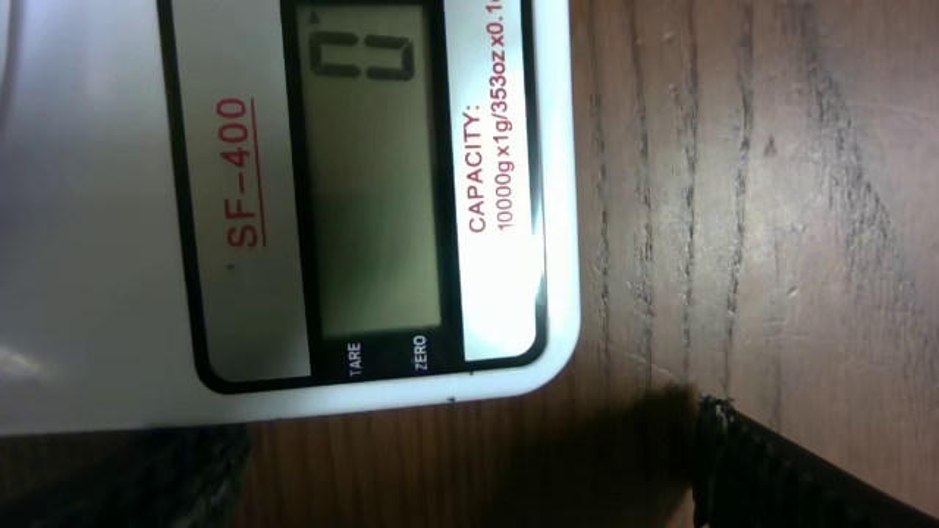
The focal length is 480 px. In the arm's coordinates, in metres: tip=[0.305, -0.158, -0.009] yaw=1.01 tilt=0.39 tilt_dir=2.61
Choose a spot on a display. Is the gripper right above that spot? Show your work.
Display: pixel (373, 175)
Spot straight below the gripper: (467, 428)
Offset right in the image ~ -0.016 m
Offset up in the image ~ 0.049 m
Image right, in the arm's axes = (cos(yaw), sin(yaw)) = (cos(1.01), sin(1.01)) = (0.532, 0.847)
Image up, in the arm's axes = (-sin(yaw), cos(yaw)) = (-0.847, 0.532)
Move = offset right * image right + offset up * image up = -0.016 * (0.532, 0.847) + 0.049 * (-0.847, 0.532) = (-0.050, 0.013) m
New position = tip + move = (0.305, -0.158) + (-0.050, 0.013) = (0.255, -0.145) m
Distance to move = sqrt((-0.050)**2 + 0.013**2) = 0.052 m
Lined up (within 0.02 m)? 0.052 >= 0.02, so no
